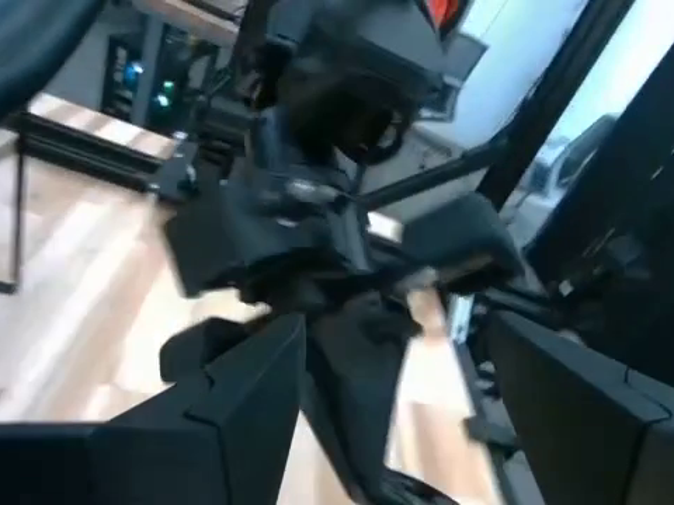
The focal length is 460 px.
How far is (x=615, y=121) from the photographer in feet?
8.93

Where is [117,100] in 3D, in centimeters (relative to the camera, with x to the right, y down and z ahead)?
(-109.9, -76.5, 233.1)

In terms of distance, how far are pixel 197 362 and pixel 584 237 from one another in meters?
2.94

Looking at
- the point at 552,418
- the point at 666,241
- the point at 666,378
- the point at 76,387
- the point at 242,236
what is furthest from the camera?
the point at 666,378

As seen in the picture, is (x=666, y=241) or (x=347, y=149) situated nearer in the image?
(x=347, y=149)

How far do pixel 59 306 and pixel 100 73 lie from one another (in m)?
2.28

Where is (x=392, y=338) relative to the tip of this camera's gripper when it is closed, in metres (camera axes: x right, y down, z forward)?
(0.010, 0.020, 0.100)

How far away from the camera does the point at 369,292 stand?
20.3 cm

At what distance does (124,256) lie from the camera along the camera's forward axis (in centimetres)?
49.6

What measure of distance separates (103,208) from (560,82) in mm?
560

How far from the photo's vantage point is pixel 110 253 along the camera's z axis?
0.49 meters

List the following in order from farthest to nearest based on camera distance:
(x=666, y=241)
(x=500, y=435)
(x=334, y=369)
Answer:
(x=666, y=241), (x=500, y=435), (x=334, y=369)

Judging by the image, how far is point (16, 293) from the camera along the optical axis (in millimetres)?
407

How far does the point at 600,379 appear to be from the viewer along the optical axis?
0.07 meters

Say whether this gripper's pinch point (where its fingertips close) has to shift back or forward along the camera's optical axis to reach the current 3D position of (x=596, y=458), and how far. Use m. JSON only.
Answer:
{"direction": "back", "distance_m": 0.043}

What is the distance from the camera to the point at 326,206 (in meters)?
0.22

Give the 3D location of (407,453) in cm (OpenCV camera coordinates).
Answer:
(6.6, 18.8, 41.8)

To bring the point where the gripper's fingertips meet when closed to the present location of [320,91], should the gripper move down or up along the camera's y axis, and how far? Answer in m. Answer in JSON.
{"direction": "up", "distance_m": 0.094}

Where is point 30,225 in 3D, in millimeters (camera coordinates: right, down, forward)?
(-316, -28, 481)

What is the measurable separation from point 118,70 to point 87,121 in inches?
73.21

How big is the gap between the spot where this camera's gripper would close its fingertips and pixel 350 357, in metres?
0.09

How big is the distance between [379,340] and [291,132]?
0.11 meters

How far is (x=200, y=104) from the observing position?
1.741ft

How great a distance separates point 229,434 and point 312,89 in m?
0.18

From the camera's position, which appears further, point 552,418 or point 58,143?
point 58,143

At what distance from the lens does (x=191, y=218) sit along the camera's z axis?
7.15 inches
